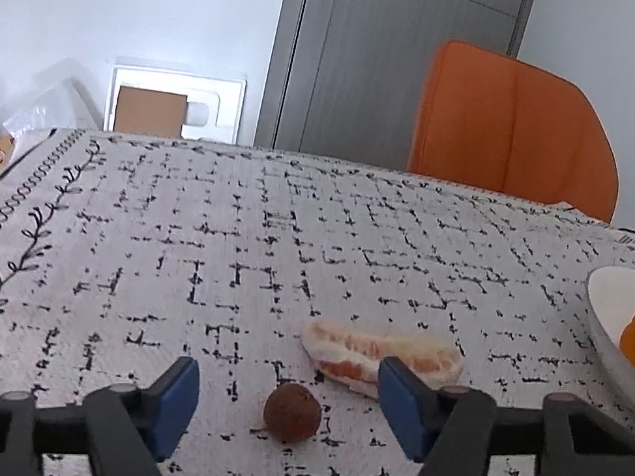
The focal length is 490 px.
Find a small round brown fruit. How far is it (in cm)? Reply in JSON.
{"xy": [290, 412], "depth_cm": 18.7}
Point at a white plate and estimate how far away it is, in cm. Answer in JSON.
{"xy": [616, 291], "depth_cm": 31.8}
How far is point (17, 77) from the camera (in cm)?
145.3
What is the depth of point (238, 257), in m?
0.298
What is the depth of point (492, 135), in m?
0.746
